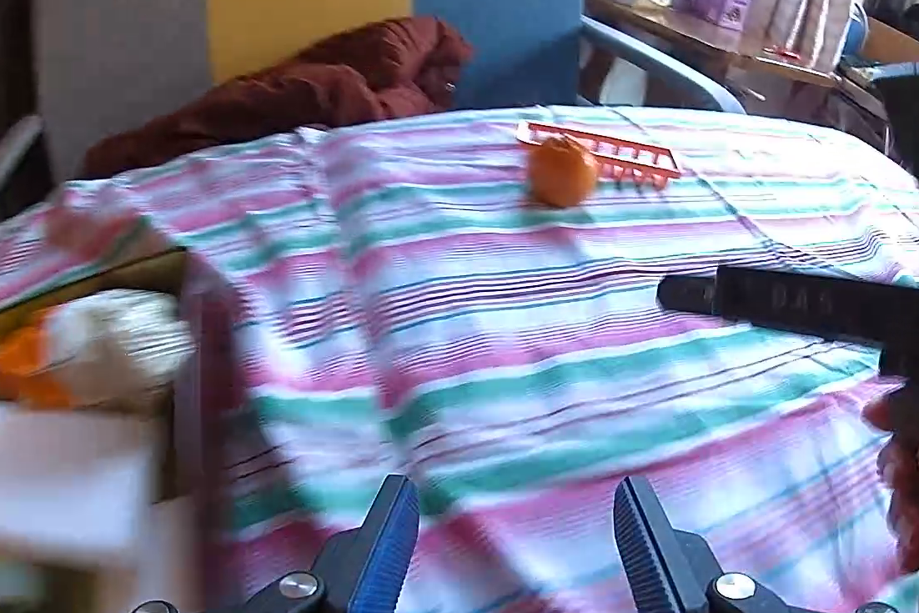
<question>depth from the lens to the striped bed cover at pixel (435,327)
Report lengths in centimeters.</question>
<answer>Around 25.9 cm</answer>
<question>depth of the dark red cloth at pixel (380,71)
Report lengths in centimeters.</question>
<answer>Around 59.9 cm</answer>
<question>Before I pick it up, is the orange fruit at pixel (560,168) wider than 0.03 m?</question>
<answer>Yep</answer>
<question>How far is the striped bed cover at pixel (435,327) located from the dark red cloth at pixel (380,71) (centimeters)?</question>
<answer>Around 51.6 cm</answer>
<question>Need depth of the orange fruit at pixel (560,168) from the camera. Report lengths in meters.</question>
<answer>Around 0.341 m</answer>
